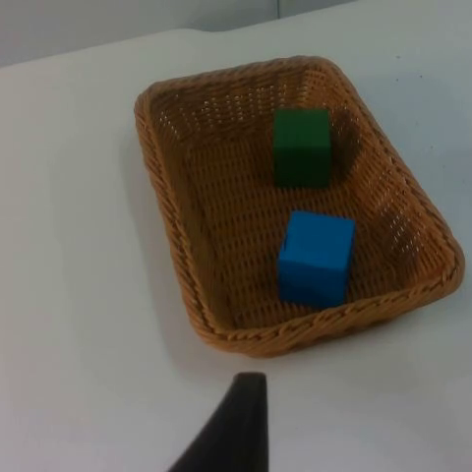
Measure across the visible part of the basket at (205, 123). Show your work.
Physical size ≈ 19.4 cm
Opposite edges: (167, 233), (404, 166)
Size in pixels = √((404 - 167)² + (233 - 166)²) = 246 px
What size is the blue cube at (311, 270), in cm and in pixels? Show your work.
Physical size ≈ 6.8 cm
Opposite edges: (306, 304), (322, 215)
Size in pixels = √((322 - 306)² + (304 - 215)²) = 90 px
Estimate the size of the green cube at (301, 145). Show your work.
Physical size ≈ 6.7 cm
Opposite edges: (301, 109), (301, 186)
Size in pixels = 186 - 109 = 77 px
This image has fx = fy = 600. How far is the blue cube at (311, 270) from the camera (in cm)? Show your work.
Distance = focal length · physical size / size in pixels = 600 · 6.8 / 90 = 45.3 cm
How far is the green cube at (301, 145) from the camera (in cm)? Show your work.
Distance = focal length · physical size / size in pixels = 600 · 6.7 / 77 = 52.2 cm
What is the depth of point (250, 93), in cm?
57.2
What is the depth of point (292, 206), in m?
0.528
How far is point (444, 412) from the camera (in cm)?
41.6
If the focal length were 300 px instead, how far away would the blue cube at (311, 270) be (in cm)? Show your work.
Distance = focal length · physical size / size in pixels = 300 · 6.8 / 90 = 22.7 cm
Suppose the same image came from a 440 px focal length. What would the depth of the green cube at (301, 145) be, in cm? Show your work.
Distance = focal length · physical size / size in pixels = 440 · 6.7 / 77 = 38.3 cm
